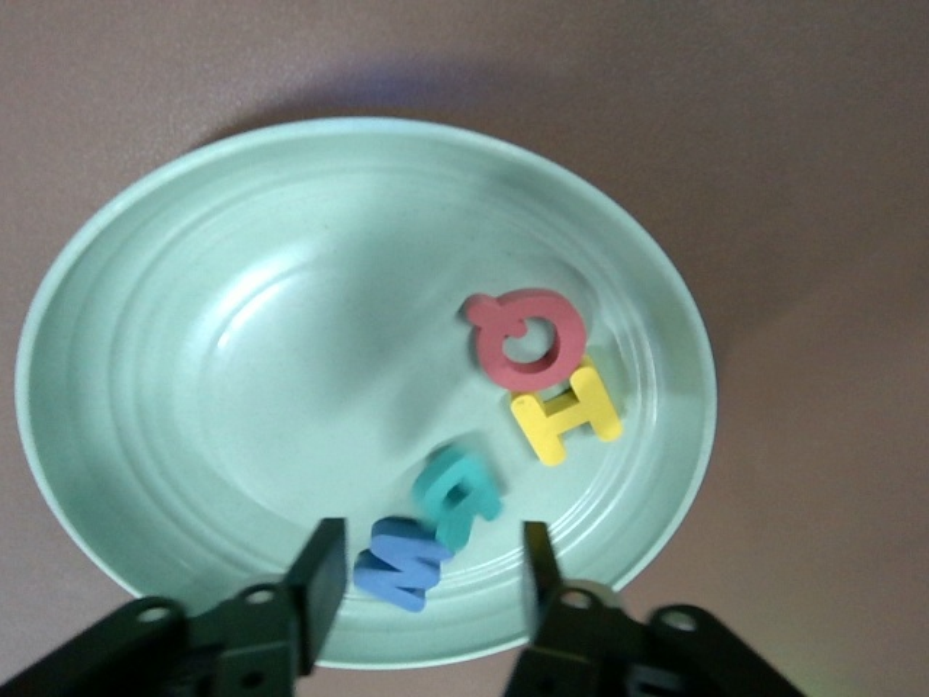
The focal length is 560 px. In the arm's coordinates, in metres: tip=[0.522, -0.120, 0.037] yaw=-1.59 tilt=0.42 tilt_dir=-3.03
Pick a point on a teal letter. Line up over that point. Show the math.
Teal letter: at (459, 495)
Going straight down, the gripper lands at: (433, 502)
Gap right in the picture ≈ 0.009 m
Gap up in the picture ≈ -0.001 m
Picture right, in the arm's axes = (cos(yaw), sin(yaw)) = (cos(-1.59), sin(-1.59)) = (-0.019, -1.000)
Picture up, in the arm's axes = (-sin(yaw), cos(yaw)) = (1.000, -0.019)
Move = gap right * picture right + gap up * picture up = 0.009 * (-0.019, -1.000) + (-0.001) * (1.000, -0.019) = (-0.001, -0.009) m
Target = tip + move = (0.522, -0.120) + (-0.001, -0.009) = (0.521, -0.129) m
Distance to move = sqrt((-0.001)^2 + (-0.009)^2) = 0.009 m
Lined up to begin with (within 0.02 m)? 0.009 < 0.02, so yes
